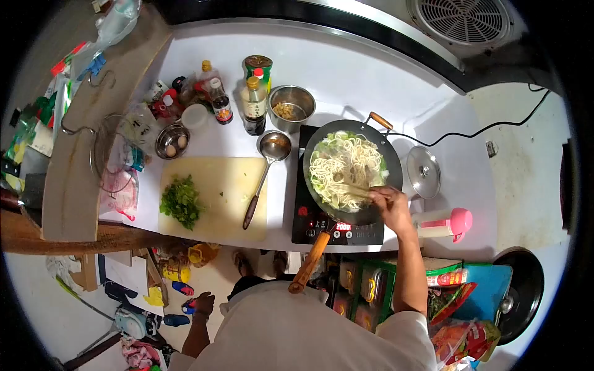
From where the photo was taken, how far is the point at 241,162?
0.678 m

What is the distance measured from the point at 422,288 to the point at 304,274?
0.293m

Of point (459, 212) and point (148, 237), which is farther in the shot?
point (148, 237)

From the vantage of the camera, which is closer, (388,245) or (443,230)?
(443,230)

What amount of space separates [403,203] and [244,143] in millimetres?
584

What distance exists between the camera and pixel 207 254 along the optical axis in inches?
46.76

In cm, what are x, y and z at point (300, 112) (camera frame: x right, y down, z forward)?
(6.4, -31.2, 76.7)

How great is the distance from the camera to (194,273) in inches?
48.95

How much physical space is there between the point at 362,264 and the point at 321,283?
0.507 m

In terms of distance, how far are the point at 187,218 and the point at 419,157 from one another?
93.2 centimetres

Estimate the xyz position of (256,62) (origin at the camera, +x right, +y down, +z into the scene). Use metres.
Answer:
(-0.098, -0.414, 0.535)

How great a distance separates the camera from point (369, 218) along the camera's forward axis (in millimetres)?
591

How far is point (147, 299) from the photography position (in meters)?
0.948

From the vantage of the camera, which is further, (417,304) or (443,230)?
(443,230)

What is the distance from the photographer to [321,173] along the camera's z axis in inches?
23.09

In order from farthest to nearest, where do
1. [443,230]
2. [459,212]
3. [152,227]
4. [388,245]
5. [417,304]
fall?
[388,245] > [152,227] > [443,230] > [459,212] > [417,304]

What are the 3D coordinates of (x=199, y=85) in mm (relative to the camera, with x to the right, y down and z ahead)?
(-342, -400, 622)

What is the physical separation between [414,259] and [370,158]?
379 millimetres

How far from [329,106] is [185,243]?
3.753ft

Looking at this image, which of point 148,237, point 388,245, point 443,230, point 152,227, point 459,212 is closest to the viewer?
point 459,212

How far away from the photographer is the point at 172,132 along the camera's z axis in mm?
652

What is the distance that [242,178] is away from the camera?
26.27 inches

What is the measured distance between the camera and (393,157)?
575 millimetres
